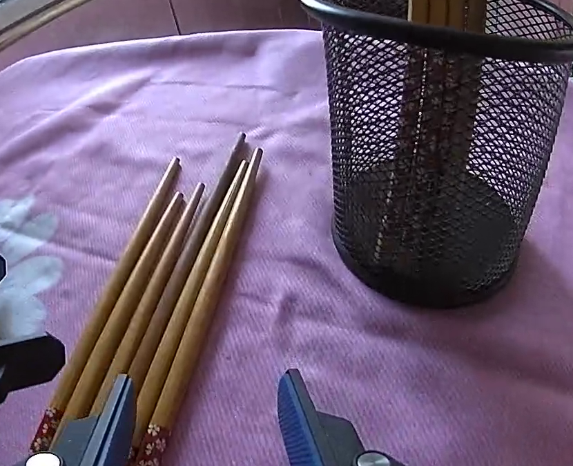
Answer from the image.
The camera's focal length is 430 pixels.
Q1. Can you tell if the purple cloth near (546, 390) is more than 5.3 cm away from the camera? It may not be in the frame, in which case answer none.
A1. yes

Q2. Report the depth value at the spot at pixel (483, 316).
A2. about 13.5 cm

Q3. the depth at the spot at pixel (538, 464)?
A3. about 9.5 cm

